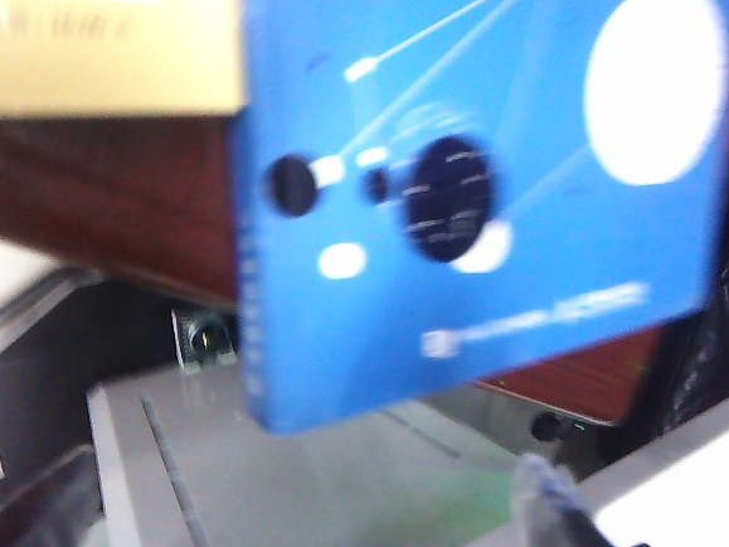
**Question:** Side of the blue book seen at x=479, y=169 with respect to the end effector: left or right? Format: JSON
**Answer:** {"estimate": "right"}

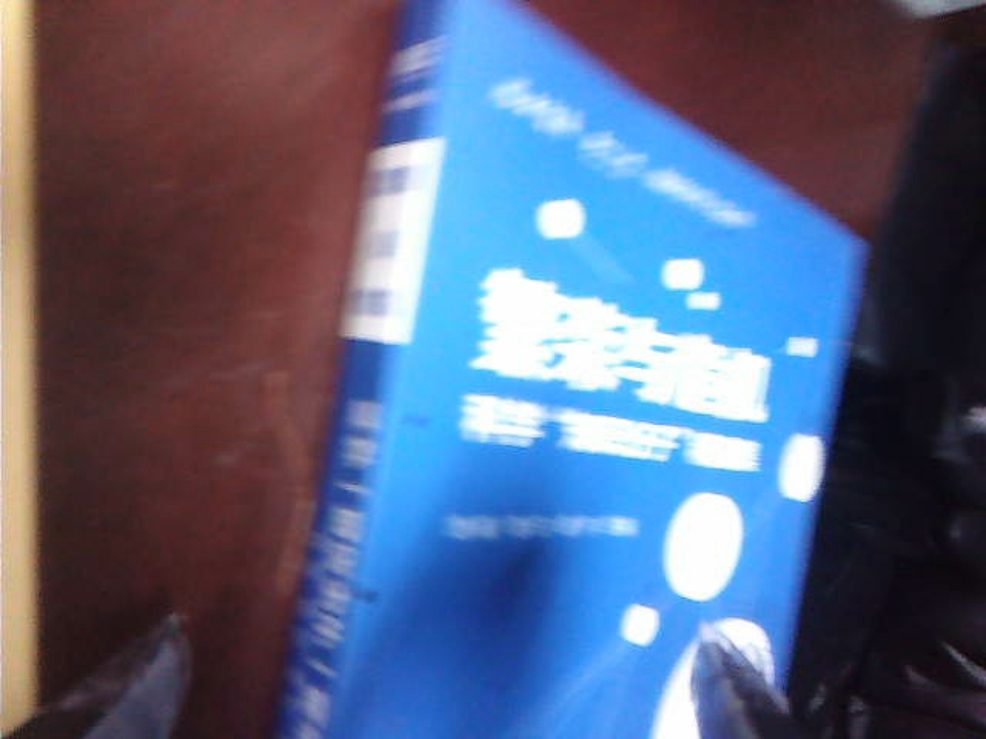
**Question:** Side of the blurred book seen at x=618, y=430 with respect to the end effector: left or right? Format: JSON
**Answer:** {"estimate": "right"}

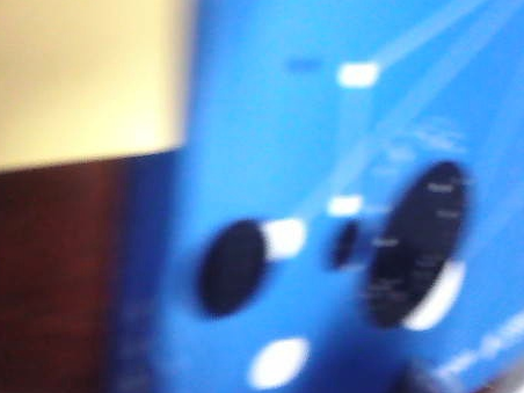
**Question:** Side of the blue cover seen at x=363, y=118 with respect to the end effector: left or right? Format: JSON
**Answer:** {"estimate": "right"}

